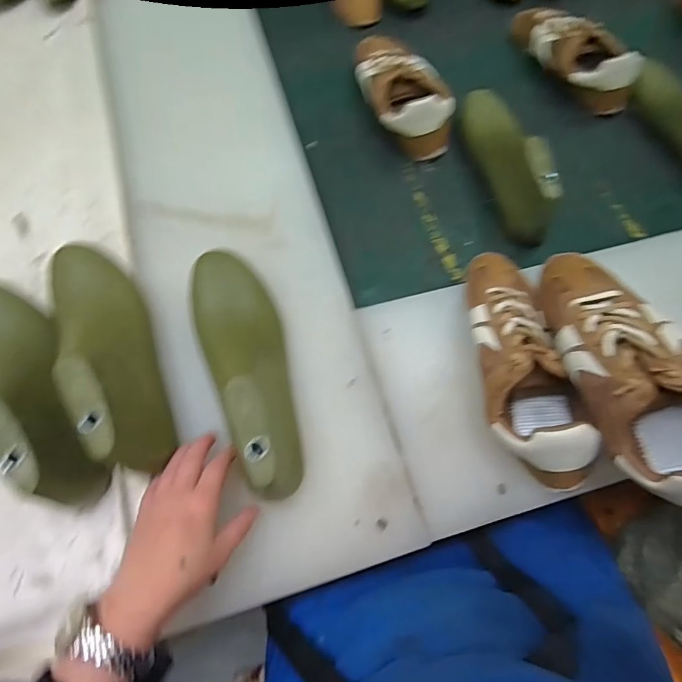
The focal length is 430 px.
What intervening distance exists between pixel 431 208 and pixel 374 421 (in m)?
0.346

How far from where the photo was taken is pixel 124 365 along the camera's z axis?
37.4 cm

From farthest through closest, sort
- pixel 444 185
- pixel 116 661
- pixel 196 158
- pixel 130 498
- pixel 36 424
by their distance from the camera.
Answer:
pixel 444 185 → pixel 196 158 → pixel 130 498 → pixel 36 424 → pixel 116 661

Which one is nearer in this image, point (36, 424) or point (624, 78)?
point (36, 424)

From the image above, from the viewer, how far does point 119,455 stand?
337 millimetres

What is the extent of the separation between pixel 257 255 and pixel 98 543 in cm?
32.3

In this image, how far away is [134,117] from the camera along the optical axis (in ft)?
1.903

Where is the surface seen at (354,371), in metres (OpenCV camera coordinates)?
(0.015, 0.032, 0.448)

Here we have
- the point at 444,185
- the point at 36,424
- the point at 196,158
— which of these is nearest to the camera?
the point at 36,424

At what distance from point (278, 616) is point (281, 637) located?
24 mm

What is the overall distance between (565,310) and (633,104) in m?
0.493

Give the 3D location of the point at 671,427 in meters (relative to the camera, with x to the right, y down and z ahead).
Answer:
(0.279, 0.073, 0.362)

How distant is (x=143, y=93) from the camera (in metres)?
0.602

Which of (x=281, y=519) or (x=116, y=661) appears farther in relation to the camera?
(x=281, y=519)

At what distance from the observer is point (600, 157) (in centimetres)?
70.4

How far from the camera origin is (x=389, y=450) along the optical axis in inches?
16.54

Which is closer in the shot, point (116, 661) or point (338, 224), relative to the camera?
point (116, 661)

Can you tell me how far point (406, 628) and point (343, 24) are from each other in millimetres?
841

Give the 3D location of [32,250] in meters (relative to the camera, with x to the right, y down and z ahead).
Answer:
(-0.365, -0.107, 0.507)

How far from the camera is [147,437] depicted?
369 mm

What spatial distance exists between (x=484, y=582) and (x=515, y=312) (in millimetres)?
259

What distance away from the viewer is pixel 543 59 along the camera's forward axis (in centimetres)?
67.6

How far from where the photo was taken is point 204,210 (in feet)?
1.744
